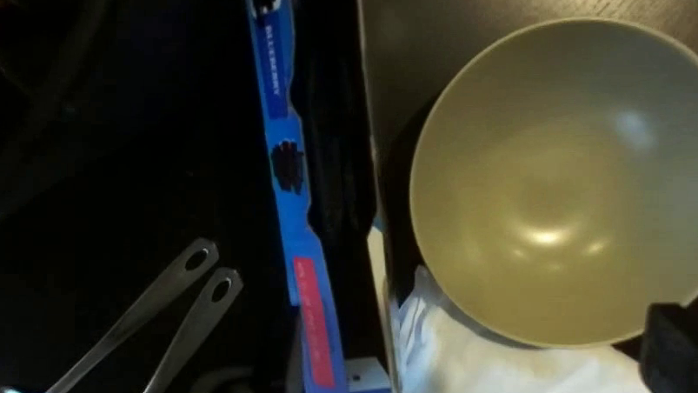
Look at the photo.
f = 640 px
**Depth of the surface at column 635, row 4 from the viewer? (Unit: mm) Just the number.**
363

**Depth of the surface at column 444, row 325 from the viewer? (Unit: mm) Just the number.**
357

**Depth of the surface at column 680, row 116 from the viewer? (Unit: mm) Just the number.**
326

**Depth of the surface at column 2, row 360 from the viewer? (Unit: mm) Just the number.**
406

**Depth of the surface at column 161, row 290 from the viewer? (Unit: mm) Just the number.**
396

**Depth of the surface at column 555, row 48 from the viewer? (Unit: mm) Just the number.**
323

